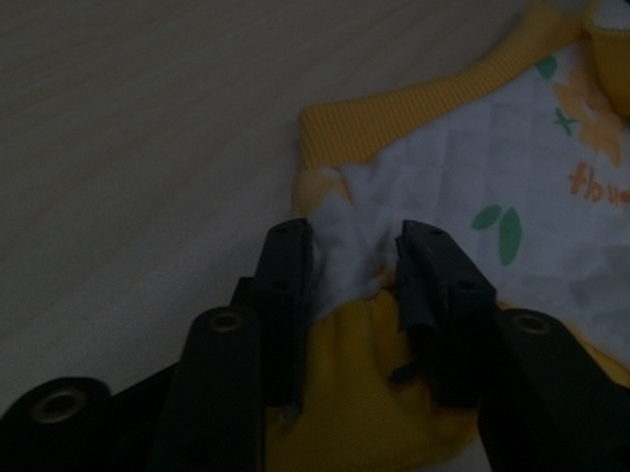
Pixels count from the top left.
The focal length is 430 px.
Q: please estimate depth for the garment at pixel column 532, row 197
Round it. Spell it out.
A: nine centimetres
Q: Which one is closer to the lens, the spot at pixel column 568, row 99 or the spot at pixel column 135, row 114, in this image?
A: the spot at pixel column 568, row 99
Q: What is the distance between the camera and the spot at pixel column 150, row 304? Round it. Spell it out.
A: eleven centimetres
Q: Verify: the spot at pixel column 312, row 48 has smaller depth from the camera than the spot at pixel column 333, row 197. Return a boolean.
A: false
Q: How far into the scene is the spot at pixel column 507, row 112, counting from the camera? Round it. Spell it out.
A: ten centimetres
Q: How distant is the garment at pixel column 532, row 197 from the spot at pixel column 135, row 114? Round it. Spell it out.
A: eleven centimetres
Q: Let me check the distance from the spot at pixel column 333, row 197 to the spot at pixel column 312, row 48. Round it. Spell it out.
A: eight centimetres
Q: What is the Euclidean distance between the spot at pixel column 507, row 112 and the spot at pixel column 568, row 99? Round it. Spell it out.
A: two centimetres
